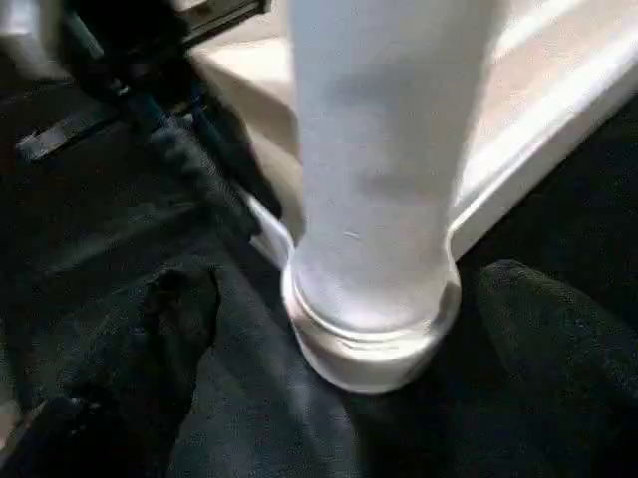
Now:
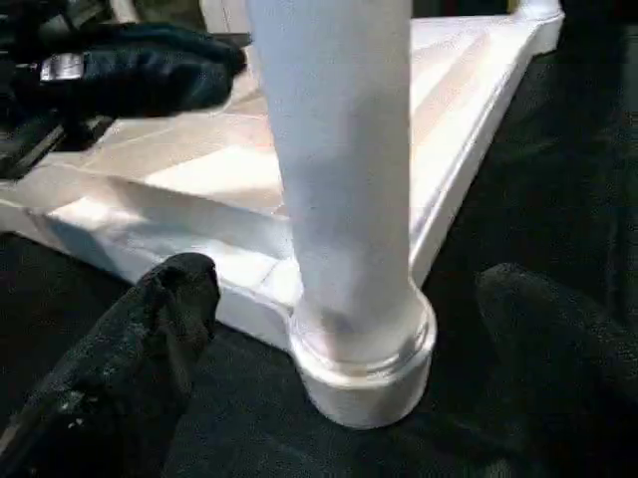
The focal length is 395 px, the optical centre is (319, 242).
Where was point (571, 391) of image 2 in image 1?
on the gripper
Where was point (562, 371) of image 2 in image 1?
on the gripper
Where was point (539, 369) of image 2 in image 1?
on the gripper
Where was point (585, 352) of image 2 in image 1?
on the gripper
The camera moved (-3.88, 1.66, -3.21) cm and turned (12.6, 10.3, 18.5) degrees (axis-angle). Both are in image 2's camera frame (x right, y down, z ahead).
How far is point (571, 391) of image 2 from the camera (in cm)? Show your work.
In image 1: it moves with the camera, so can't triangulate
Depth by eye ~ 6.8 cm
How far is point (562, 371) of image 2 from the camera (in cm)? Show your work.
In image 1: it moves with the camera, so can't triangulate
Depth by eye ~ 7.0 cm
